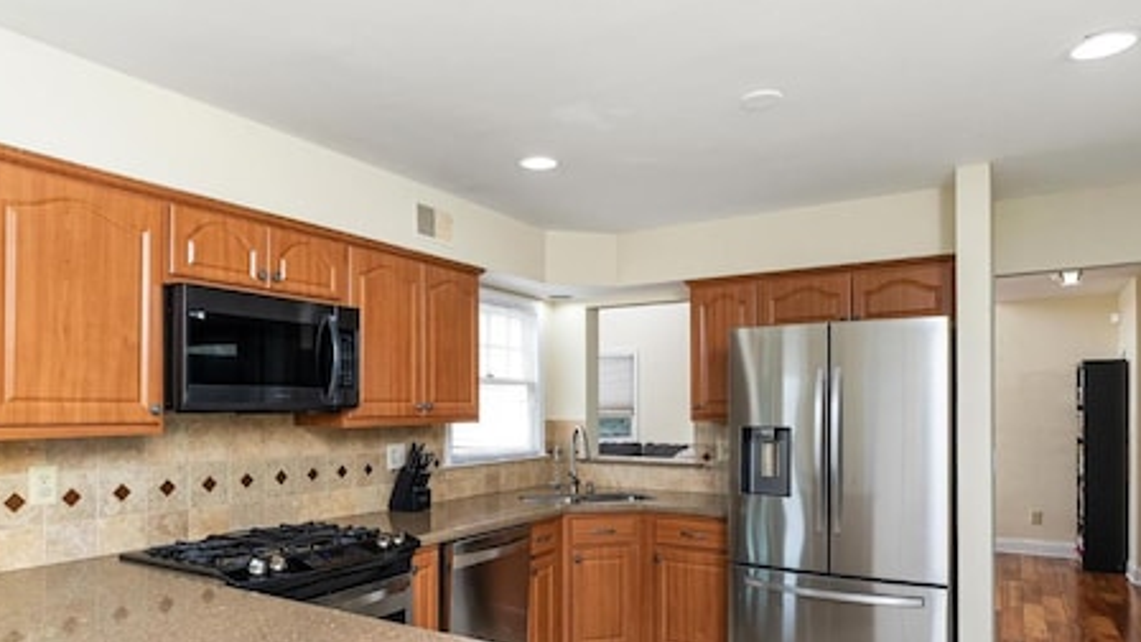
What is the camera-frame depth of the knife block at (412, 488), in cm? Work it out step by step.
Edges: (404, 463), (404, 513)
Physical span across the line of sight ≈ 23.2 cm
Span in pixels = 513 − 463 = 50 px
Focal length ≈ 780 px
Distance = focal length × physical span / span in pixels = 780 × 23.2 / 50 = 361.9 cm
